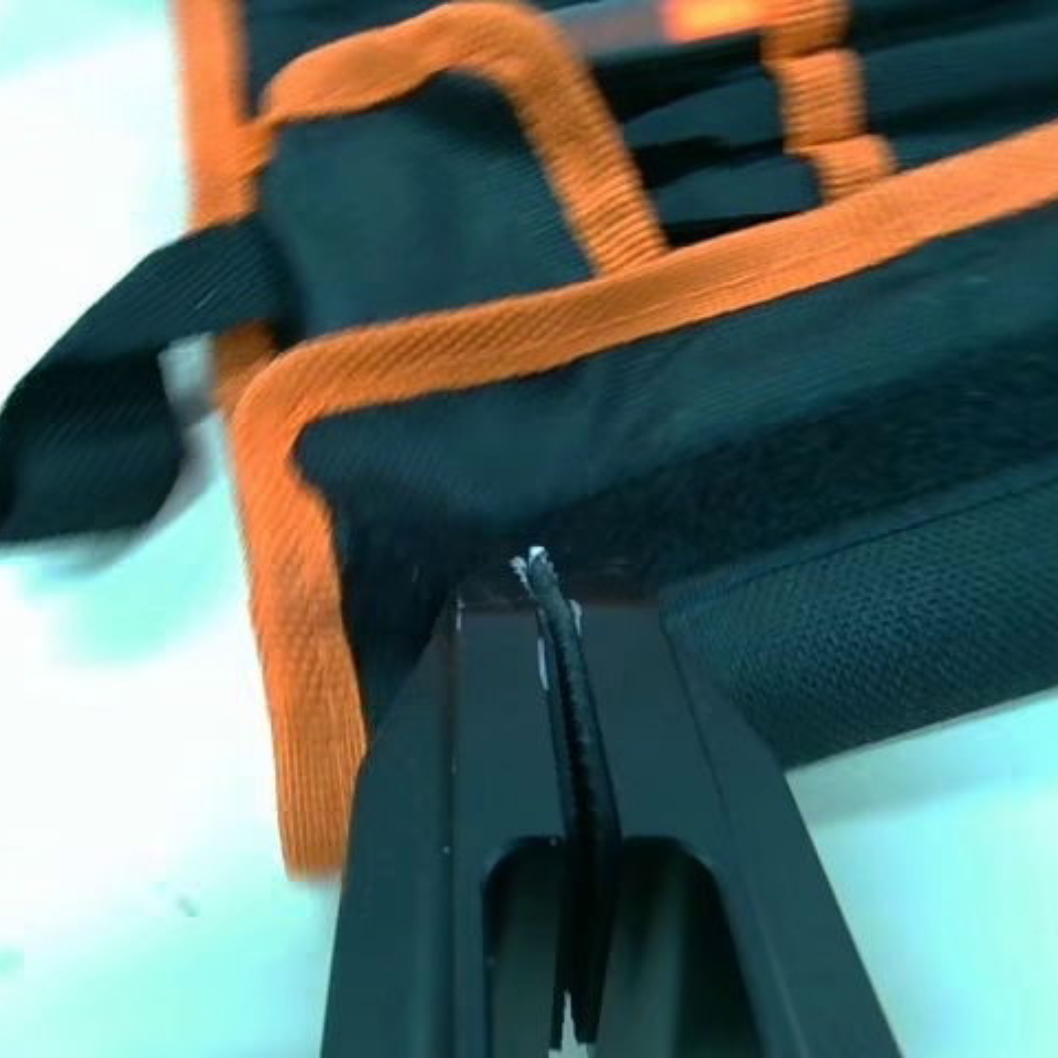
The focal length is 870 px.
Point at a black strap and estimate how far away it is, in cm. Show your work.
Position in the image: (82, 457)
Endpoints: (27, 540), (233, 225)
Span in the image = √((233 − 27)² + (540 − 225)²) = 376 px
True span ≈ 5.0 cm
Depth = focal length × true span / span in the image = 870 × 5.0 / 376 = 11.6 cm
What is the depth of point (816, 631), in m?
0.092
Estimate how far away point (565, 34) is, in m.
0.124
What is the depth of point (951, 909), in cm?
9.0
